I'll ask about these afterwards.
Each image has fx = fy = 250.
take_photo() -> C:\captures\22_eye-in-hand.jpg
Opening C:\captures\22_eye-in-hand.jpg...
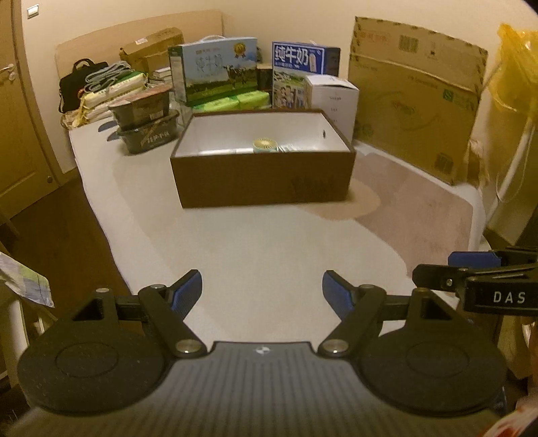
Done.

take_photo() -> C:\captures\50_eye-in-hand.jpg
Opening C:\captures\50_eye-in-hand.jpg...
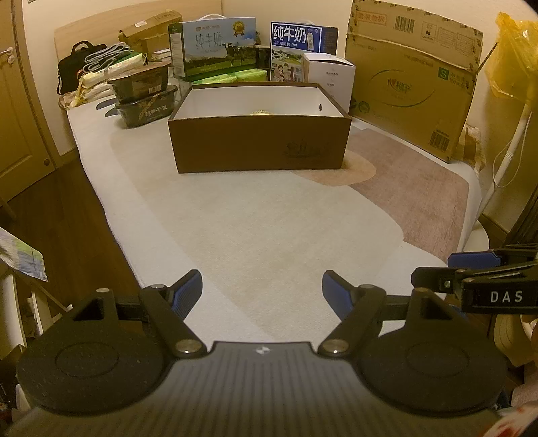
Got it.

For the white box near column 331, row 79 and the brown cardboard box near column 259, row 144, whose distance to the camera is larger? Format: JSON {"result": "white box"}
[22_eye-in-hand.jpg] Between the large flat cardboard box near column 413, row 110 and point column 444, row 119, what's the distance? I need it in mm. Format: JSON {"result_mm": 91}
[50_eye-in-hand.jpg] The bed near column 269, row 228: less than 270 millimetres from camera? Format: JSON {"result": false}
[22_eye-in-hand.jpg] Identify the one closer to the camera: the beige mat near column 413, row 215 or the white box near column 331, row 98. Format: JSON {"result": "beige mat"}
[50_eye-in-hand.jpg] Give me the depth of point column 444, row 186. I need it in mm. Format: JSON {"result_mm": 483}
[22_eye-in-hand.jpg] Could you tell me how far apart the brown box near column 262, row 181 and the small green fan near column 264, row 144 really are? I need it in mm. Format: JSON {"result_mm": 203}
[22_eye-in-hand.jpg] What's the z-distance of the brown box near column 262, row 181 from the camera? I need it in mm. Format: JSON {"result_mm": 465}
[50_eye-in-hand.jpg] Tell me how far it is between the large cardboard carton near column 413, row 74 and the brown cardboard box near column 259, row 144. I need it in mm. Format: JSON {"result_mm": 486}
